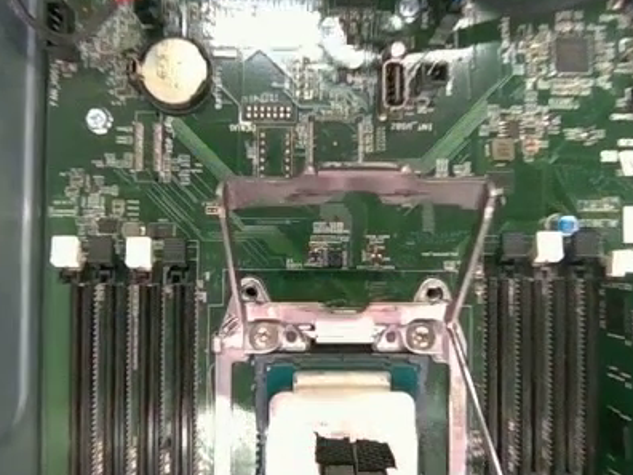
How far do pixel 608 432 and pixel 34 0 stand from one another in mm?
211

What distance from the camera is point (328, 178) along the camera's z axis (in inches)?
7.67

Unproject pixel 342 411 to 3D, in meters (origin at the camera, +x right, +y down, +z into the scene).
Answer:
(0.008, 0.051, 0.186)

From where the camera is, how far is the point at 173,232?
0.634ft

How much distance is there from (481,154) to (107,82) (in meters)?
0.118

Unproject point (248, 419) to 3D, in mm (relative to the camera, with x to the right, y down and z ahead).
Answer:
(-20, 55, 192)

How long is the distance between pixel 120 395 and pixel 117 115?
0.085 m

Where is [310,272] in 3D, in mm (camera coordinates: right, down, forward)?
(-2, 11, 195)

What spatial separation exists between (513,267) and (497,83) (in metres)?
0.057

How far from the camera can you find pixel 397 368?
18.9 cm

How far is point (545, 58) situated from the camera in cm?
19.7

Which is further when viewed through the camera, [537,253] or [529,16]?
[529,16]

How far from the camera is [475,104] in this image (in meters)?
0.196

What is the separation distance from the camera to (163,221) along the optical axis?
0.194m

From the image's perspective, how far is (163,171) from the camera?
19.4cm

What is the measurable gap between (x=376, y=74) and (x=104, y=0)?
3.44 inches

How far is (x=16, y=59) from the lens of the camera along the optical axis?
0.584 ft

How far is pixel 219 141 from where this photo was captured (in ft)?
0.638

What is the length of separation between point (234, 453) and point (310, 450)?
25 millimetres
